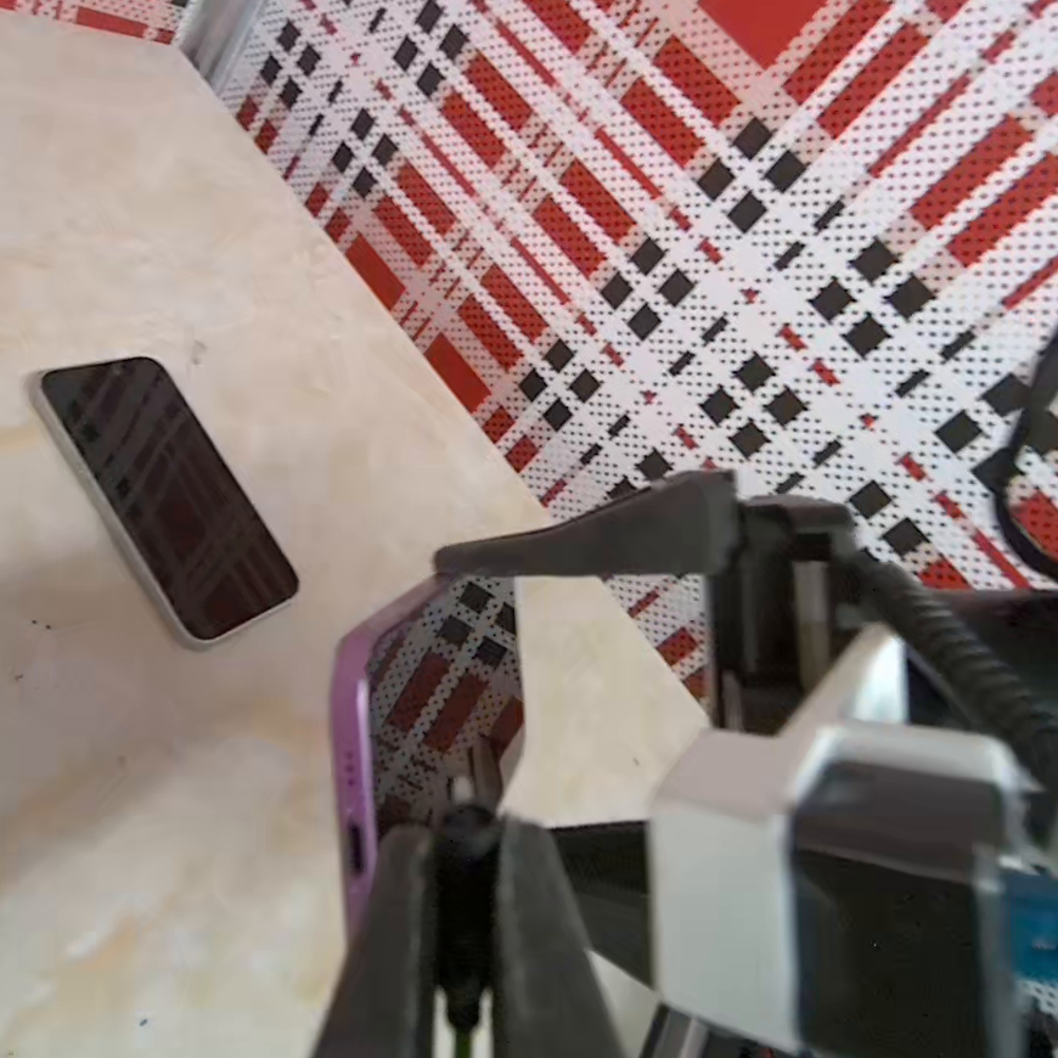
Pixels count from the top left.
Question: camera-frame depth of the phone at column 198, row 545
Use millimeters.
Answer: About 387 millimeters from the camera.

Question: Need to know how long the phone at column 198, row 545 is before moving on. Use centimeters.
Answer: About 14.7 centimeters, I think.

